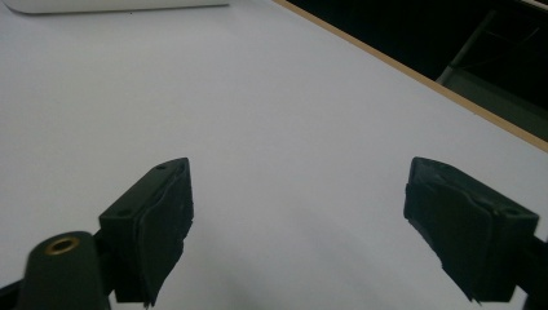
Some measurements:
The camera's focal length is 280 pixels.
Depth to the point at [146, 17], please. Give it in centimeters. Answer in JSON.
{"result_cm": 32.5}

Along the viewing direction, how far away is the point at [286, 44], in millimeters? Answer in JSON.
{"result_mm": 368}

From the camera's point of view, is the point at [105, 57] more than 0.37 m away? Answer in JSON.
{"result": false}

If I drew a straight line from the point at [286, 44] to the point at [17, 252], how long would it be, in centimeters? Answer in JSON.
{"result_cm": 33.4}

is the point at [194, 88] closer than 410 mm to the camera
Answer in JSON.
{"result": true}

